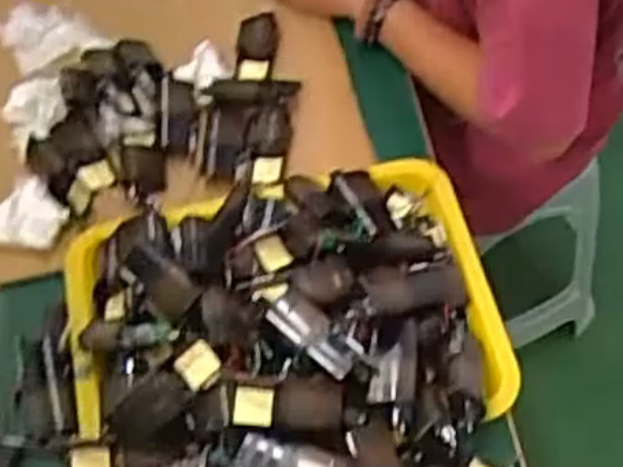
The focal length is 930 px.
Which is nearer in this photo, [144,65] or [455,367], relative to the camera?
[455,367]

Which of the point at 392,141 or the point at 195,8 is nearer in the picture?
the point at 392,141

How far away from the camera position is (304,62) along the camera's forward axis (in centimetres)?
98.6

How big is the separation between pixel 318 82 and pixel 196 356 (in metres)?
0.370

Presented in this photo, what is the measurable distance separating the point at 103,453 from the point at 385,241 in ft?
0.874

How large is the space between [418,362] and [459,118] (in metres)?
0.353

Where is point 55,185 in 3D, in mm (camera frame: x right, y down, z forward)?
(-225, -42, 900)

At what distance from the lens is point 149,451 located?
0.715 metres

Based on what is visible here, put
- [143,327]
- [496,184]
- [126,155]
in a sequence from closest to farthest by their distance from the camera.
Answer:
1. [143,327]
2. [126,155]
3. [496,184]

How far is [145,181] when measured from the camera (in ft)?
2.919

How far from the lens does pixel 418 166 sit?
85.5cm

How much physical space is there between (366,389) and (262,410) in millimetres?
88

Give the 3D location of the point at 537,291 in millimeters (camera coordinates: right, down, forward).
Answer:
(350, 89, 1418)

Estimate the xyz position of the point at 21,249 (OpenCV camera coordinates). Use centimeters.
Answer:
(-24.8, 1.5, 87.7)

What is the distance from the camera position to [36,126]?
0.931m

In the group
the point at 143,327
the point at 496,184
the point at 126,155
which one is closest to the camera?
the point at 143,327

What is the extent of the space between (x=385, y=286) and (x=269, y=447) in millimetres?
156

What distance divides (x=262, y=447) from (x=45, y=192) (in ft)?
1.159

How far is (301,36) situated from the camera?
1.012m

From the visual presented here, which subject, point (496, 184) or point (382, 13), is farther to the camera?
point (496, 184)

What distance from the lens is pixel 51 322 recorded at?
83.0 cm

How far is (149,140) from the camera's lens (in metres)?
0.942

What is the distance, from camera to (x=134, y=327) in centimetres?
73.7
